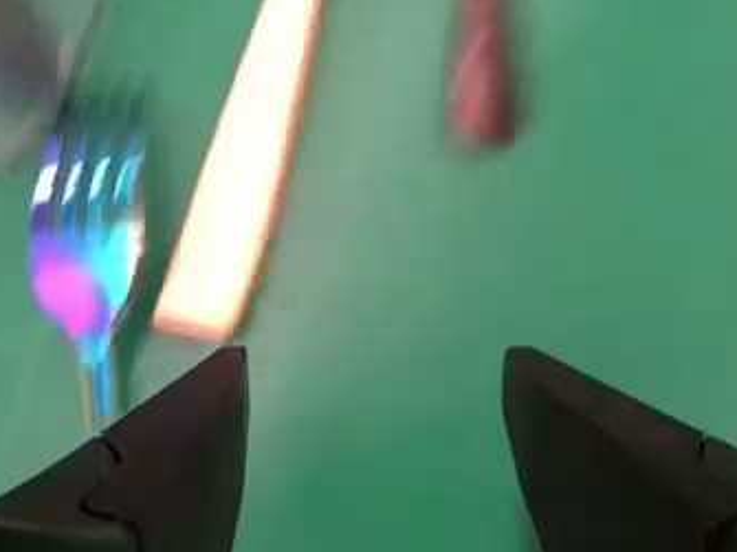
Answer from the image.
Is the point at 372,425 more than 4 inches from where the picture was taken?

Yes.

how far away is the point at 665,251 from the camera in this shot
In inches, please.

6.8 inches.

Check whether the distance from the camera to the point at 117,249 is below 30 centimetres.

Yes.

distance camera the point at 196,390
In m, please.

0.088 metres.

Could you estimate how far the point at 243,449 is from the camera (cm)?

9.9 centimetres.

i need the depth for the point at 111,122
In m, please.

0.171 metres.

